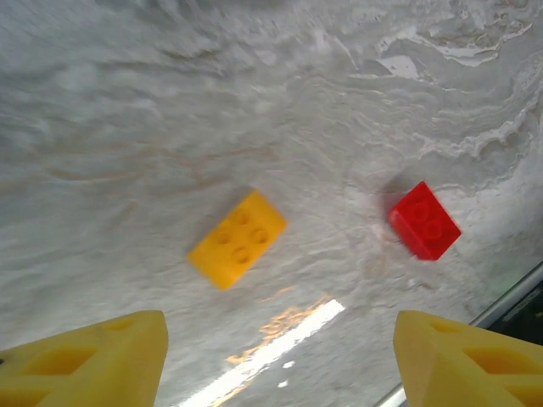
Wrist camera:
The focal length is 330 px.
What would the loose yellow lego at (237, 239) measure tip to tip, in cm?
5.9
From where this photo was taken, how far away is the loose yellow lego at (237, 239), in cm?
20.1
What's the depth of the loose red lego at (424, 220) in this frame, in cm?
22.8
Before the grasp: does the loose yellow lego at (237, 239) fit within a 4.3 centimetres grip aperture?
yes
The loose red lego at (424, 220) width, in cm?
3.6
